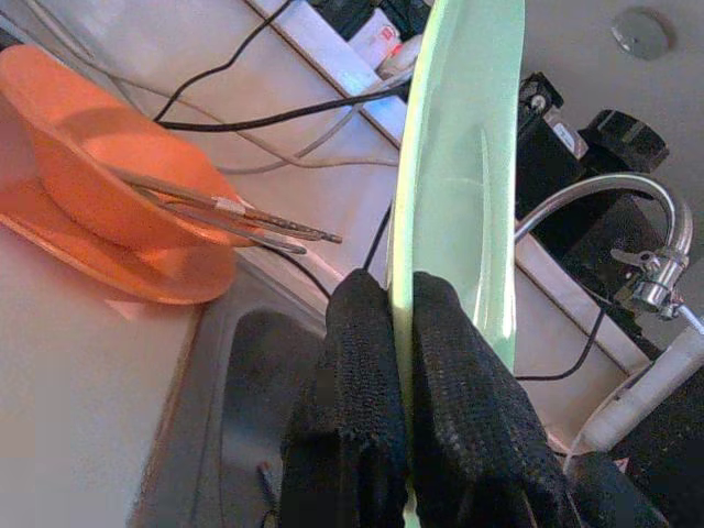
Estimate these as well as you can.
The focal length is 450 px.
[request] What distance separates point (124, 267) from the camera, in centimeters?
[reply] 28.3
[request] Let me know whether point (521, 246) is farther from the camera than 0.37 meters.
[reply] yep
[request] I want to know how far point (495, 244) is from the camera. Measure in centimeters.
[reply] 20.2
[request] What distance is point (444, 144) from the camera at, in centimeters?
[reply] 16.8
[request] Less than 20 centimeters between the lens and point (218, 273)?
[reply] nope
